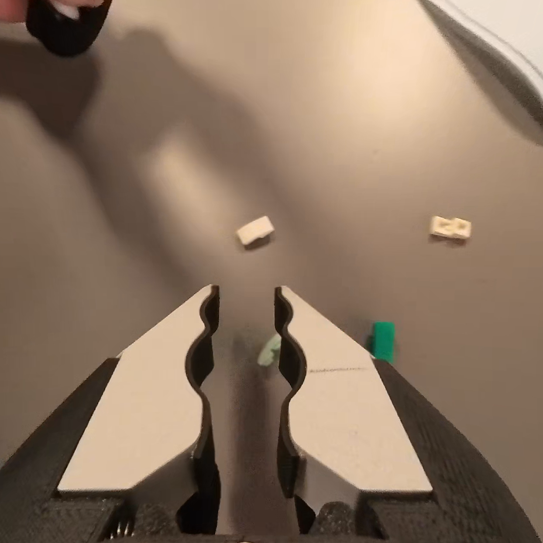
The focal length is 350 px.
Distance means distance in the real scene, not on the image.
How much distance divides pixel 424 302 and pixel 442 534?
12.7cm

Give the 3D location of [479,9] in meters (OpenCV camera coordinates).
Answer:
(0.111, -0.138, 0.222)

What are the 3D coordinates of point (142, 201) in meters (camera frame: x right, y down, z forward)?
(-0.070, -0.036, 0.192)

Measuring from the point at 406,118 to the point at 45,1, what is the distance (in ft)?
0.612

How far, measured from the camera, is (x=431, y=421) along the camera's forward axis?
0.075 meters

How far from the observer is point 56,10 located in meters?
0.184

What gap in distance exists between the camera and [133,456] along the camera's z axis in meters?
0.063

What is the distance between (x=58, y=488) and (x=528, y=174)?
0.229 m

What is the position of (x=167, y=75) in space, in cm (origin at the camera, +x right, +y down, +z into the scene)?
(-6.2, -11.1, 21.9)

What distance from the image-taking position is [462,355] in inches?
6.34

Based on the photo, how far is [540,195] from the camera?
0.615 feet

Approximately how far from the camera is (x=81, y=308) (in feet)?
0.562

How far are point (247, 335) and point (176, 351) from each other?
74mm

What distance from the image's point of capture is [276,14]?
23.2 cm

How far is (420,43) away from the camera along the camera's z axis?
0.221 metres

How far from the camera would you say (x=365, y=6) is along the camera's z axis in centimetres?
23.2

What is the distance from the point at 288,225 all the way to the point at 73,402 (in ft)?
0.437
